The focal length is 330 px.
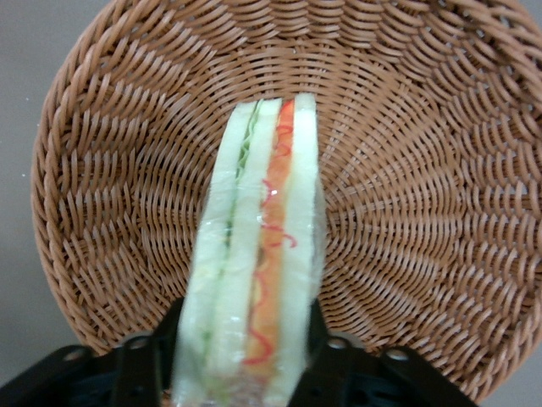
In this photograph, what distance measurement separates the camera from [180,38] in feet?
0.570

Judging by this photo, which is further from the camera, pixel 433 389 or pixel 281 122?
pixel 281 122

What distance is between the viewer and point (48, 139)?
16.8cm

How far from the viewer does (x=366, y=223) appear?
0.213 meters

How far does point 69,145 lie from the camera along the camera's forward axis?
0.177 meters

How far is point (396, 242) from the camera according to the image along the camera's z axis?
0.212 metres

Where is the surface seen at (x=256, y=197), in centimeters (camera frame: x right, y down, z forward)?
(-0.8, -0.4, 14.6)

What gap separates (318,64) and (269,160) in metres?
0.078

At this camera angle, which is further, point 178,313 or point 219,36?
point 219,36

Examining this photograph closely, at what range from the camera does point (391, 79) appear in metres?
0.193

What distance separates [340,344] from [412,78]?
156 mm

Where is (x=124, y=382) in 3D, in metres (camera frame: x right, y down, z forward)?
(-0.041, 0.047, 0.089)

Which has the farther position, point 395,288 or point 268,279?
point 395,288

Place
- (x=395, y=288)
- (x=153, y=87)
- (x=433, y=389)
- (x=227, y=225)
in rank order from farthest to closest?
1. (x=395, y=288)
2. (x=153, y=87)
3. (x=227, y=225)
4. (x=433, y=389)

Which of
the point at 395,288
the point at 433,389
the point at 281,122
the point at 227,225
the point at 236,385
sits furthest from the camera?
the point at 395,288

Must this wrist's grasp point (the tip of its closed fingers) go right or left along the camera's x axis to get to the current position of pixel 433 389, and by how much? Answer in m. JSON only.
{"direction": "right", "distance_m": 0.056}

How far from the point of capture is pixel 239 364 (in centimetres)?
12.0

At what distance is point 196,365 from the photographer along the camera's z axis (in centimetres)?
12.2

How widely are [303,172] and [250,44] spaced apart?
0.095 meters

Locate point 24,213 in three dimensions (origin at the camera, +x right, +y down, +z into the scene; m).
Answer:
(-0.181, 0.004, 0.238)

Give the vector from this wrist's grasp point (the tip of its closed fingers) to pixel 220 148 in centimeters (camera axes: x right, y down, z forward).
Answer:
(-1.5, -8.2, 0.4)

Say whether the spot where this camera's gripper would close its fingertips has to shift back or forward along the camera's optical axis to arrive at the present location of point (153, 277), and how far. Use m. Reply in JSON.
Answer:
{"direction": "forward", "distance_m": 0.070}

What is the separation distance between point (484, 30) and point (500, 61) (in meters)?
0.017

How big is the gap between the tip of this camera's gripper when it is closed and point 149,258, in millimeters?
102

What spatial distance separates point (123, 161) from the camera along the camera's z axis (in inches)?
8.13

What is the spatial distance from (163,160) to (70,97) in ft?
0.208

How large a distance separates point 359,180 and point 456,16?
3.77 inches
